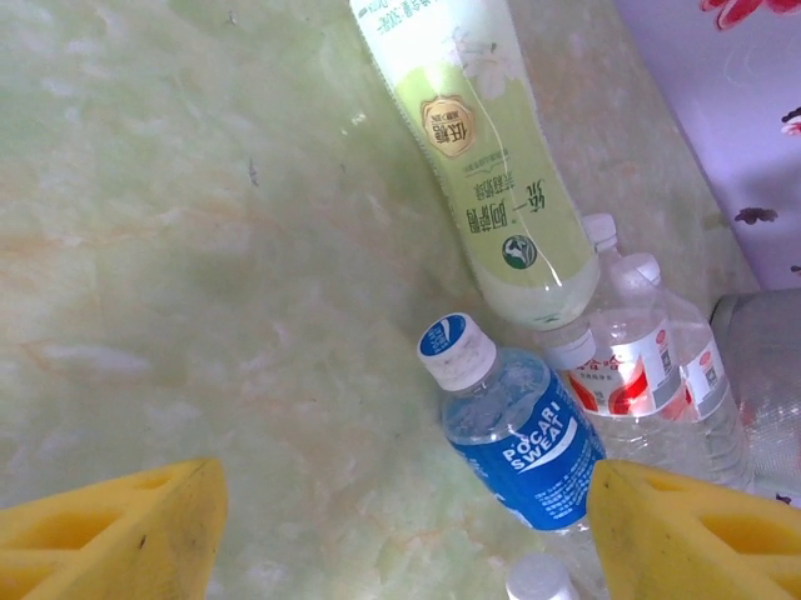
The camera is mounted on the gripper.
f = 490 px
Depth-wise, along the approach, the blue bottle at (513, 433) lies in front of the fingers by 9.0 centimeters.
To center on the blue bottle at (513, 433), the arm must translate right.
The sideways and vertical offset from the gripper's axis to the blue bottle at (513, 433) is 4.6 centimeters right and 8.2 centimeters down.
